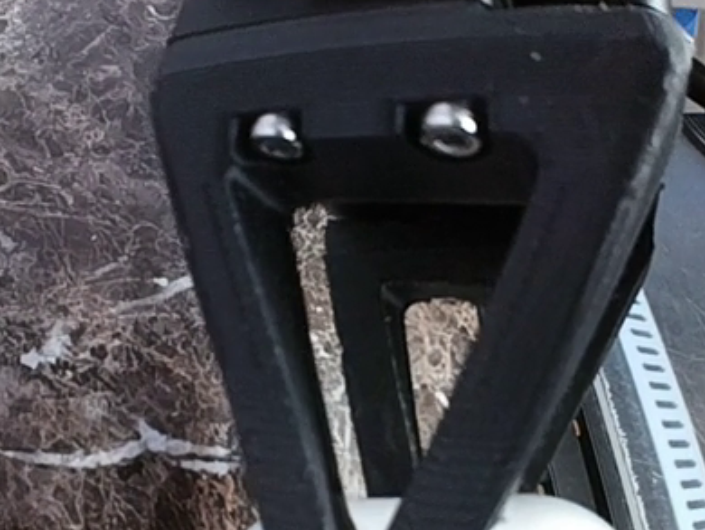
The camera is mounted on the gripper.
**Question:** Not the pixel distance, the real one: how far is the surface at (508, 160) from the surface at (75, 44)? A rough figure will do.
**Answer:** 27 centimeters

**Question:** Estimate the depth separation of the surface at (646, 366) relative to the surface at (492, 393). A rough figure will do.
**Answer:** 23 centimeters

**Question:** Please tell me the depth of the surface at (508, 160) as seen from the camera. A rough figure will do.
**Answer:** 6 centimeters

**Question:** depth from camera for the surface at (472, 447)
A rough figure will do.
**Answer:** 6 centimeters

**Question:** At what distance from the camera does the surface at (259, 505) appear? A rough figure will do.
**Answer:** 7 centimeters

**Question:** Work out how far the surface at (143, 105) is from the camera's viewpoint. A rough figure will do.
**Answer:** 26 centimeters

